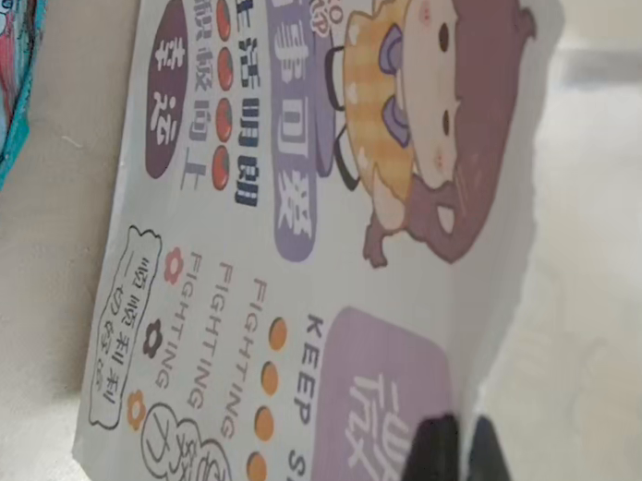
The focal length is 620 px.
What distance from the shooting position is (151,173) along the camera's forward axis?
252 millimetres

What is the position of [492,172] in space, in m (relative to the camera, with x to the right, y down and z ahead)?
(0.027, -0.010, 0.097)

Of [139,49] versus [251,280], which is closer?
[251,280]

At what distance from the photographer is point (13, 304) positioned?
320 millimetres

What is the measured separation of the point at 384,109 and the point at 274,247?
0.054m

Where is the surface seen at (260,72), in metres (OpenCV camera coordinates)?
(-0.016, -0.044, 0.176)

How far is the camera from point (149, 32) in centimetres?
27.1

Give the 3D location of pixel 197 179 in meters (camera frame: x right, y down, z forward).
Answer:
(-0.038, -0.020, 0.214)

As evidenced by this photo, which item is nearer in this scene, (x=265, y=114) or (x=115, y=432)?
(x=265, y=114)

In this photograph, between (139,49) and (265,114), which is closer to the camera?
(265,114)

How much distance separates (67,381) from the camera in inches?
13.24

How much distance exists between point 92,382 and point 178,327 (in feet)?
0.274

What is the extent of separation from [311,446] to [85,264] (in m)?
0.213

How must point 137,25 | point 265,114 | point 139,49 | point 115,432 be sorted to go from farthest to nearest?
point 137,25
point 139,49
point 115,432
point 265,114

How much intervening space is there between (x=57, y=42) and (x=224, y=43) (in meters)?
0.136

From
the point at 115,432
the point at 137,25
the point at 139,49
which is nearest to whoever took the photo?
the point at 115,432

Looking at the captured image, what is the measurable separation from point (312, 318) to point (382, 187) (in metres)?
0.036

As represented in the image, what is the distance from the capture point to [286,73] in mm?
162

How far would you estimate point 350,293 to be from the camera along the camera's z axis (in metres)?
0.136

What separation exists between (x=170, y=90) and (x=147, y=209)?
0.043m

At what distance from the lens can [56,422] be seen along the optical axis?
33.9 cm

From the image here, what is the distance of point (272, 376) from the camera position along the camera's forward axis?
161 mm

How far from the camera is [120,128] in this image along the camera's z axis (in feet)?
1.044
